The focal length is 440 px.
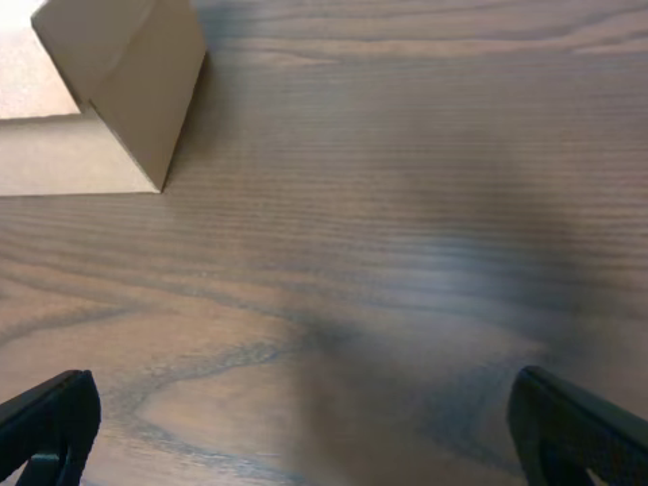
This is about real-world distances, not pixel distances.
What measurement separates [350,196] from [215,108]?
0.116 m

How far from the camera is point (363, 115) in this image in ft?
0.860

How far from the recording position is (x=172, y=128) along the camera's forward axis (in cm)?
26.2

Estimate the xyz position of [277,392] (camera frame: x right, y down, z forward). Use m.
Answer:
(-0.020, 0.064, 0.188)

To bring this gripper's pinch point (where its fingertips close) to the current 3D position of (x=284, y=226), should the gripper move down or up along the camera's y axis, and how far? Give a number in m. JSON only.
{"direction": "up", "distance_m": 0.043}

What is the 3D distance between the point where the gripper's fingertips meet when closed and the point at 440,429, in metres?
0.102

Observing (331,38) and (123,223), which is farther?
(331,38)

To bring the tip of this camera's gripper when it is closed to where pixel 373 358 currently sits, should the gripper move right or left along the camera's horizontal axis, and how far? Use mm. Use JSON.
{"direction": "right", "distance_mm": 27}

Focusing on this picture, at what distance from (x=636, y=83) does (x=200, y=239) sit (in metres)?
0.253

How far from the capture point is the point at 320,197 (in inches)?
9.30

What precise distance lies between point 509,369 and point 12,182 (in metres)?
0.289

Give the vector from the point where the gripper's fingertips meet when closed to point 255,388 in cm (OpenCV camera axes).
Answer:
(-2.4, 2.9, 9.5)

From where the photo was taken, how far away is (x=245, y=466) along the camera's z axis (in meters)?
0.175

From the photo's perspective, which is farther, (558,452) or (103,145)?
(103,145)

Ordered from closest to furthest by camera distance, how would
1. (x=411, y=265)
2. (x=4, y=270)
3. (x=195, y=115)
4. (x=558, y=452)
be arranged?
(x=558, y=452) < (x=411, y=265) < (x=4, y=270) < (x=195, y=115)

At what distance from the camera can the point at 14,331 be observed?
21.8 cm

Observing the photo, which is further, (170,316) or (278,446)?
(170,316)

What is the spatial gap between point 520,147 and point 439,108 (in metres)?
0.050

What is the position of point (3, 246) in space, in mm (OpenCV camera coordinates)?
(-191, 2, 248)

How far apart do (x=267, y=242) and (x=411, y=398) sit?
0.102 meters

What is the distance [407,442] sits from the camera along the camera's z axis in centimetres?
17.3

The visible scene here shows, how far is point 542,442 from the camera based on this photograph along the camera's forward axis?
84mm

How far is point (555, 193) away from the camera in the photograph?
220 mm

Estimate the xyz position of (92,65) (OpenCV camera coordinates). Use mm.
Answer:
(-104, -80, 189)

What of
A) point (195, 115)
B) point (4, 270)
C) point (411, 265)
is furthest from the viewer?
point (195, 115)

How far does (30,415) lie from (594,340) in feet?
0.644

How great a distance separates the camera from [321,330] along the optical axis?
0.200 meters
